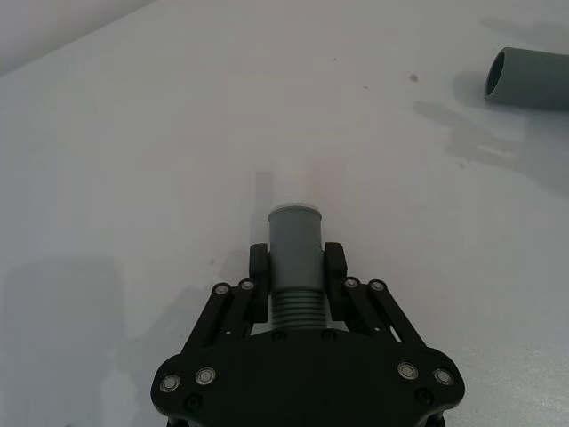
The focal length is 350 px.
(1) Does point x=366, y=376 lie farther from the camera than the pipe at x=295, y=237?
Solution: No.
